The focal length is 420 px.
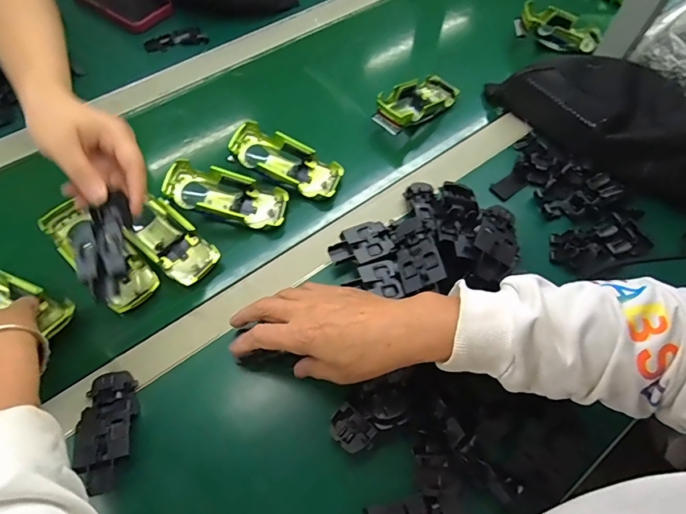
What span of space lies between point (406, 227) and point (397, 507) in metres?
0.26

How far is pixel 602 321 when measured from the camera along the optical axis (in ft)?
0.94

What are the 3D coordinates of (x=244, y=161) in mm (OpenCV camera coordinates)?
(-118, -114, 504)

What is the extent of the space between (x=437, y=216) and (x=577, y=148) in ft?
0.75

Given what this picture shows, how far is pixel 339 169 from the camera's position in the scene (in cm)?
51.5

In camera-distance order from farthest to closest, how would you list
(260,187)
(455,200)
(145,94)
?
(145,94) > (260,187) > (455,200)

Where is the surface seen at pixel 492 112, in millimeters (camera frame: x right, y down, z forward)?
(214, -207, 603)

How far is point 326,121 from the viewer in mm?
575

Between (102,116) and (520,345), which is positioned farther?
(102,116)

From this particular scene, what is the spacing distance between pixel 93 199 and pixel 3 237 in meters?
0.46

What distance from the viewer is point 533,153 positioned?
529 millimetres

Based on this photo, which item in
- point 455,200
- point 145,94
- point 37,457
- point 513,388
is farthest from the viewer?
point 145,94

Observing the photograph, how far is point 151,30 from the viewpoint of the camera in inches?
25.41

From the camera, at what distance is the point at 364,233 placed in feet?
1.49

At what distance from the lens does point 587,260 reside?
17.80 inches

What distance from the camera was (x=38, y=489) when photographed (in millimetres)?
240

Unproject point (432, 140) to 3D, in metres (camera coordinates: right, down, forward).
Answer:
(0.124, -0.160, 0.581)

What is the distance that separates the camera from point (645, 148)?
485 millimetres

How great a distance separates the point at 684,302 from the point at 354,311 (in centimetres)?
22.4

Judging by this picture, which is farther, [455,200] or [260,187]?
[260,187]

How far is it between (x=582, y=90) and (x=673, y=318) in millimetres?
353

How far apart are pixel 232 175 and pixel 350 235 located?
156 mm

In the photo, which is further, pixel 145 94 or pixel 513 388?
pixel 145 94
